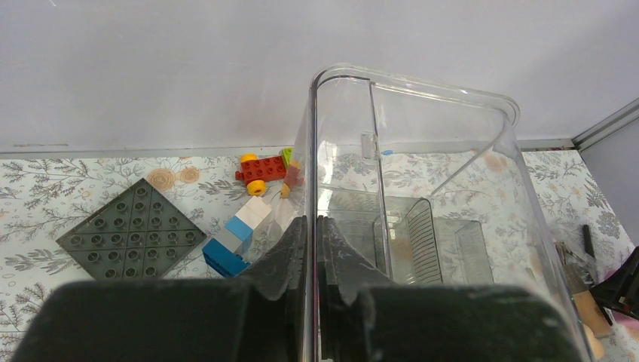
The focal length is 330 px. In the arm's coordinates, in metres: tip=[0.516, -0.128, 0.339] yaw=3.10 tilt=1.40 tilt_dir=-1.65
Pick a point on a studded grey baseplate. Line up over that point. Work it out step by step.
Studded grey baseplate: pixel (127, 244)
Where the gripper would land: (261, 318)
Gap right in the picture ≈ -0.182 m
Gap up in the picture ≈ 0.083 m
Picture right, in the arm's axes = (cos(yaw), sin(yaw)) = (cos(3.10), sin(3.10)) = (-0.999, 0.042)
Picture up, in the arm's axes = (-sin(yaw), cos(yaw)) = (-0.042, -0.999)
Move = gap right · picture right + gap up · picture up = -0.182 · (-0.999, 0.042) + 0.083 · (-0.042, -0.999) = (0.178, -0.091) m
Target = tip + move = (0.516, -0.128) + (0.178, -0.091) = (0.694, -0.219) m
Length of the move = √(0.178² + (-0.091)²) = 0.200 m
Lined up before moving (within 0.02 m)? 0.200 ≥ 0.02, so no
